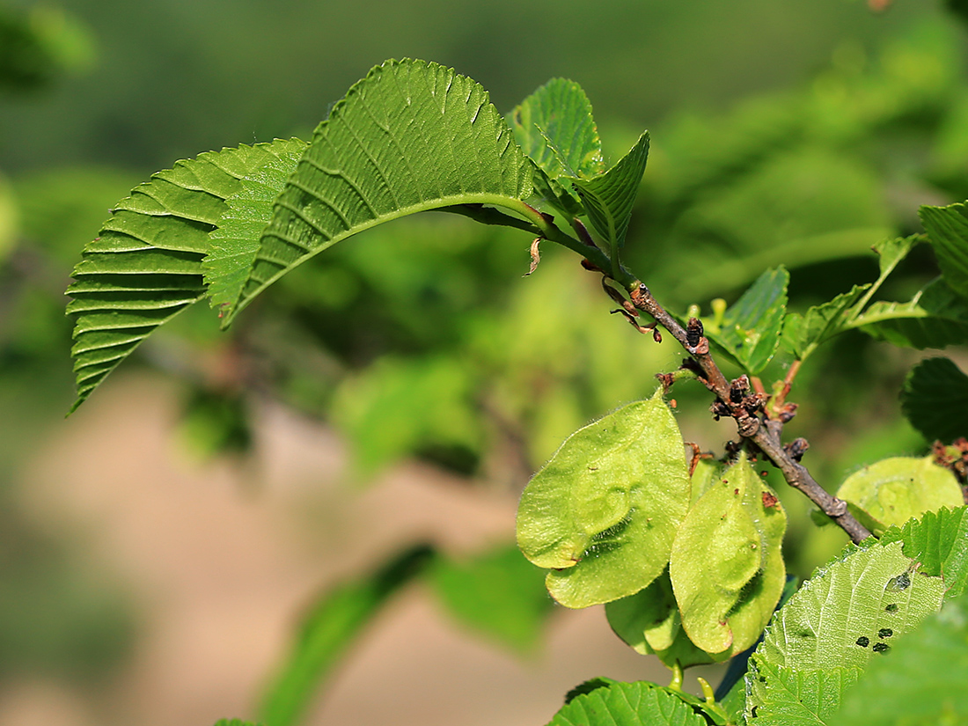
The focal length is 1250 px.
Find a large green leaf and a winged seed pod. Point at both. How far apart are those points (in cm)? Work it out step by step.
Large green leaf: at (392, 165), depth: about 15.7 cm
Winged seed pod: at (607, 505), depth: about 17.0 cm
Difference in the image plane: about 5.2 cm
Depth difference = 17.0 - 15.7 = 1.3 cm
Distance = sqrt(difference in the image plane^2 + depth difference^2) = sqrt(5.2^2 + 1.3^2) = 5.4 cm
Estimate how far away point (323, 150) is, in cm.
15.0
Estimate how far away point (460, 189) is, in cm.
16.1
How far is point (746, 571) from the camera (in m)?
0.171
